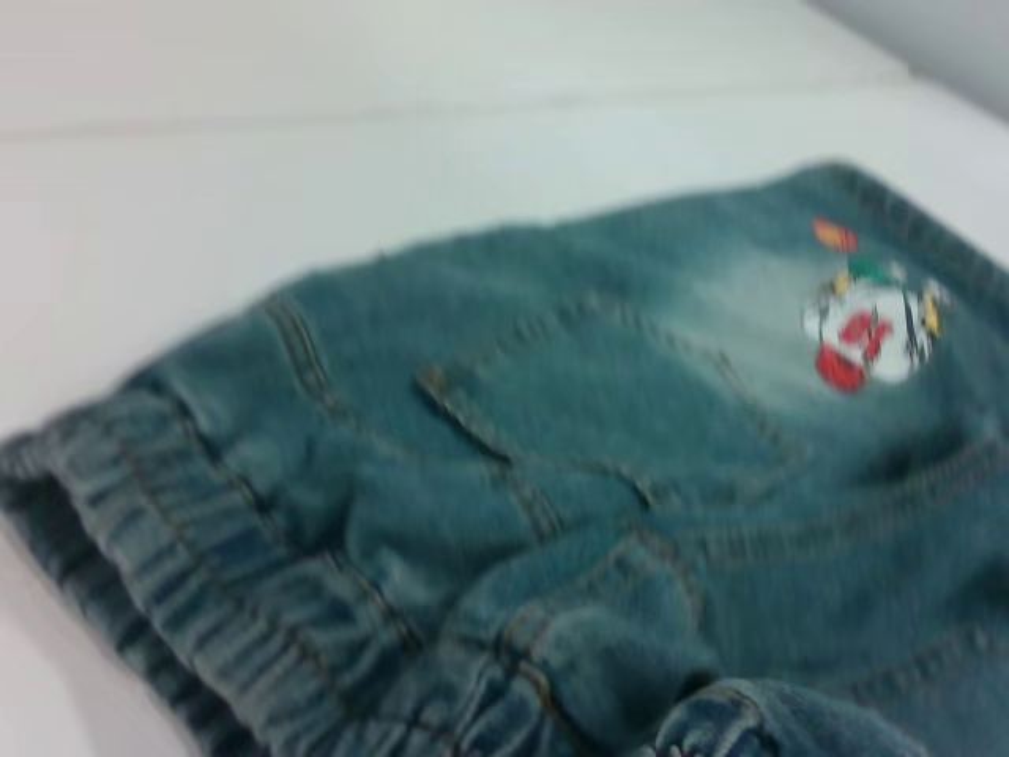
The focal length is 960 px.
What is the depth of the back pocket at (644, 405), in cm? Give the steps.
Real size ≈ 13.1 cm
Edge pixels: (473, 352), (800, 455)
Size in the image = sqrt((800 - 473)^2 + (455 - 352)^2) = 343 px
Depth = focal length * real size / size in the image = 960 * 13.1 / 343 = 36.7 cm
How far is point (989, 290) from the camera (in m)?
0.52
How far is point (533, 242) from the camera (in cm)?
41.3
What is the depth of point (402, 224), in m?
0.42
